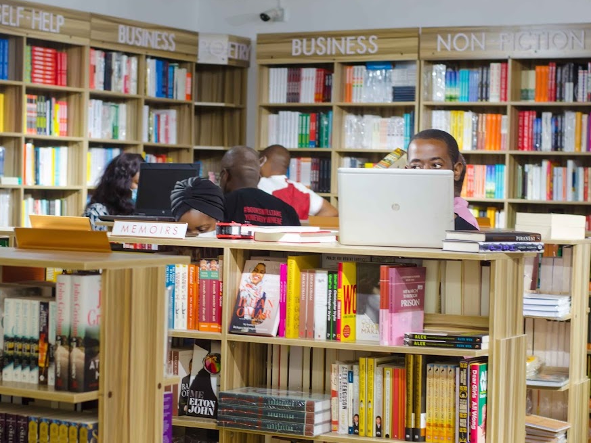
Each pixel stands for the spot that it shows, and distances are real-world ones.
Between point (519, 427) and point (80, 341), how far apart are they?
1.84 metres

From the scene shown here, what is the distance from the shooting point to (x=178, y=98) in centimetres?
806

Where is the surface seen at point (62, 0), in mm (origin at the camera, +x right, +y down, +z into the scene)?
(-1772, -1685, 7492)

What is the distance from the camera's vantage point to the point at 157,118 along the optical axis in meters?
7.98

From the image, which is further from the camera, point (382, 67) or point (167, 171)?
point (382, 67)

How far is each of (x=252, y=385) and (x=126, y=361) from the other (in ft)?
4.31

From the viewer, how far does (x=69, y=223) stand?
12.0 ft

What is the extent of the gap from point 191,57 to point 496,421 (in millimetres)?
5226

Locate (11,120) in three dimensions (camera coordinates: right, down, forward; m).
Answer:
(-1.99, -0.71, 6.89)

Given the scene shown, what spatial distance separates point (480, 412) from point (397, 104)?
4.39m

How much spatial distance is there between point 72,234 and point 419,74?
16.4 feet

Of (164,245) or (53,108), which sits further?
(53,108)

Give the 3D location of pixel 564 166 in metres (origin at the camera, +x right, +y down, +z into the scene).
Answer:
(1.99, -0.41, 7.39)

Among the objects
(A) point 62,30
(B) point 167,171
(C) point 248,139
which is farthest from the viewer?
(C) point 248,139

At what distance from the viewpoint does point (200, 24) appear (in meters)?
8.86

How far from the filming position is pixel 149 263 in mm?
2687

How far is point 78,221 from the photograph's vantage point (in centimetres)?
366

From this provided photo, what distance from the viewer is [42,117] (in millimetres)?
7113

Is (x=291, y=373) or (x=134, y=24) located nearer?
(x=291, y=373)

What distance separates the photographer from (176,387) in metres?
3.02

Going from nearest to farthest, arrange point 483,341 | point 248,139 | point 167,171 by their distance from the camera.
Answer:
1. point 483,341
2. point 167,171
3. point 248,139

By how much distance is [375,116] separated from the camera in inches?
304

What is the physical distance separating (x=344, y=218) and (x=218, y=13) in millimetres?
5592
